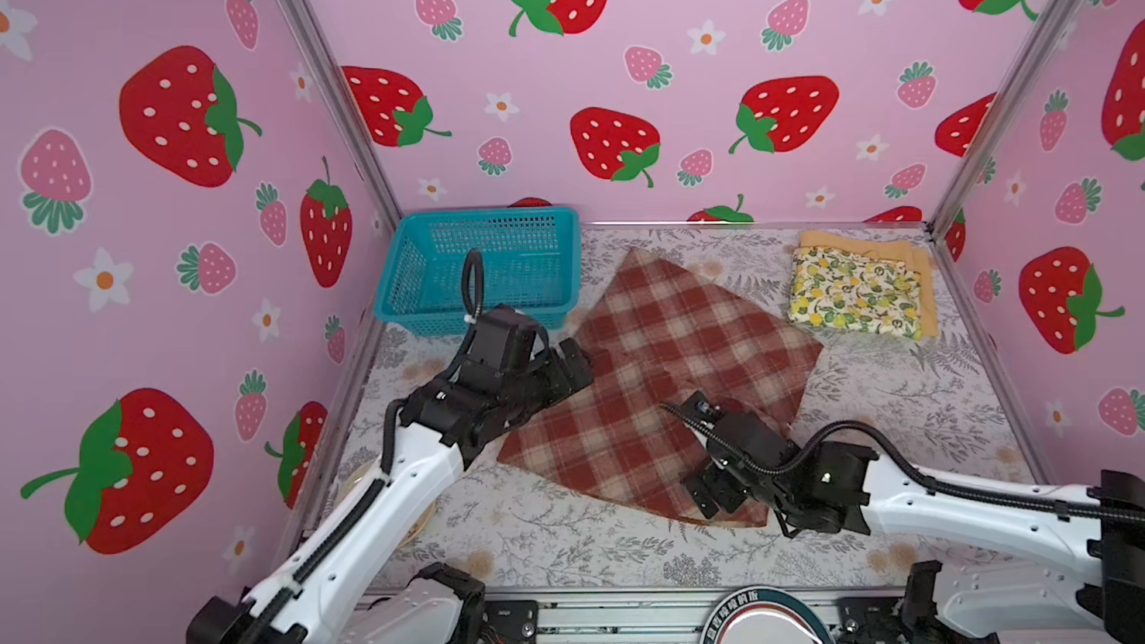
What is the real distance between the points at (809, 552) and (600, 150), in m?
0.797
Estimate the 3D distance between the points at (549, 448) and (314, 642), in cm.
50.4
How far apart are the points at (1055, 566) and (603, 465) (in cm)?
58.1
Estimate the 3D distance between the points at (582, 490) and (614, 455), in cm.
7.3
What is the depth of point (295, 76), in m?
0.914
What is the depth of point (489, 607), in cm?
76.5
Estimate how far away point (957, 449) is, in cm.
91.9
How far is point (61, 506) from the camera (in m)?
0.539
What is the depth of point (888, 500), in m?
0.522
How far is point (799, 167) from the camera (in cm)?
116.4
